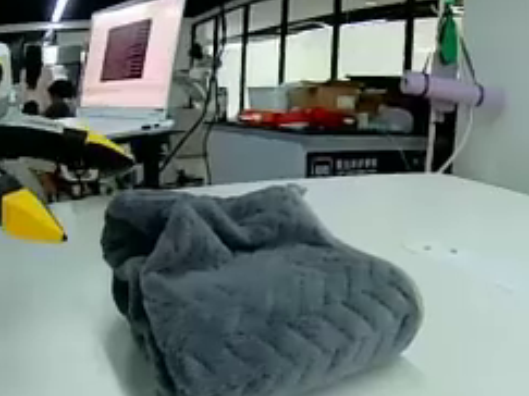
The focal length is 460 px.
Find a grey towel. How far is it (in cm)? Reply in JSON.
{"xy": [251, 307], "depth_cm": 25.3}
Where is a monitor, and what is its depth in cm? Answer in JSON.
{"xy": [136, 35], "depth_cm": 74.4}
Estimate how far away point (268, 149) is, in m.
2.557
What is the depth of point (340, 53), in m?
4.261
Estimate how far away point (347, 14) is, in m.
4.104
